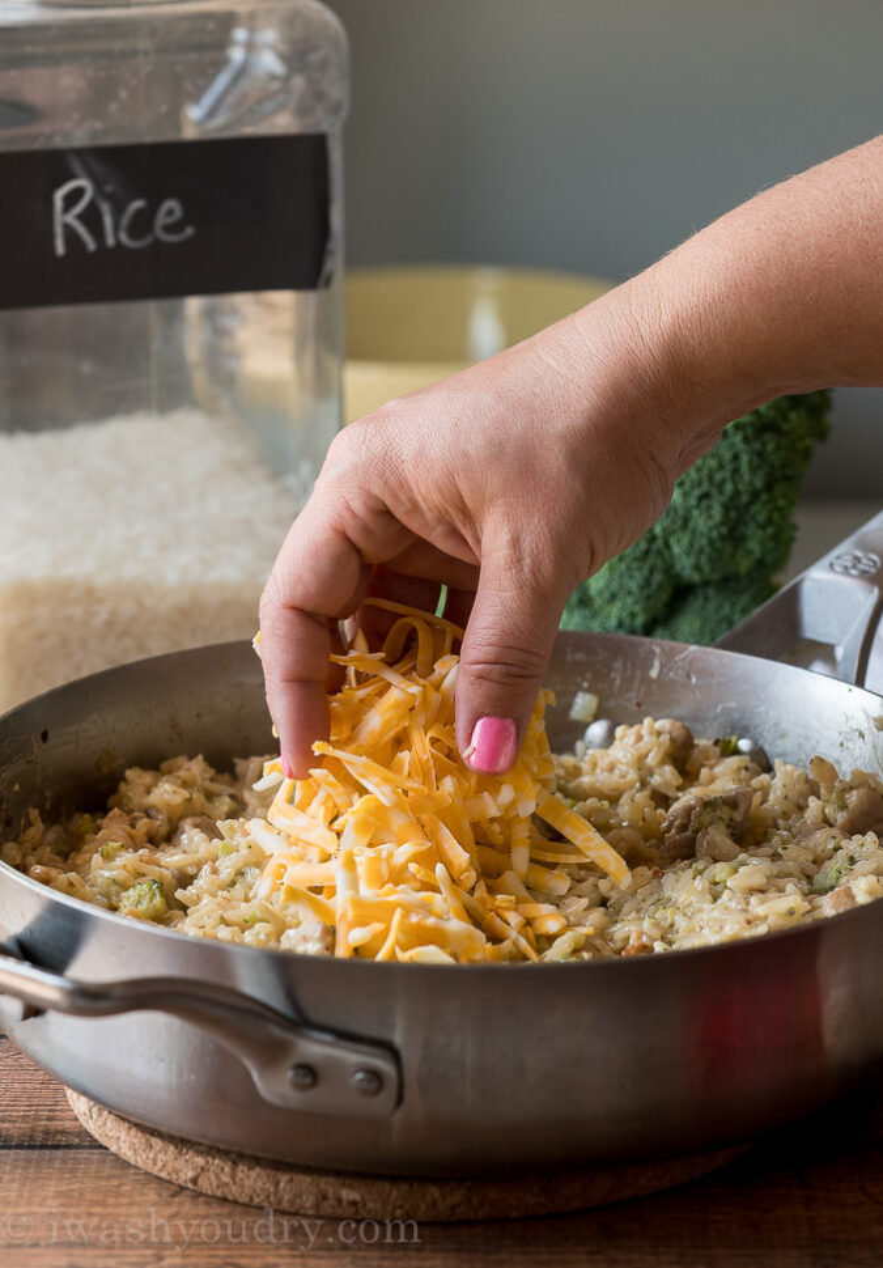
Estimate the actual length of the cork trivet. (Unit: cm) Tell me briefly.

15.9 centimetres.

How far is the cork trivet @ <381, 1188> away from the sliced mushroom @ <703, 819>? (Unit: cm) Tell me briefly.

Best guess: 14.8 centimetres.

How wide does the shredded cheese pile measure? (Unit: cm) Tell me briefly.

Roughly 8.0 centimetres.

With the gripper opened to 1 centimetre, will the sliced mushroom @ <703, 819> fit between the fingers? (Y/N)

N.

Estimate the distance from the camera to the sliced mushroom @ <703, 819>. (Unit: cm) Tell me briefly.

About 66.0 centimetres.

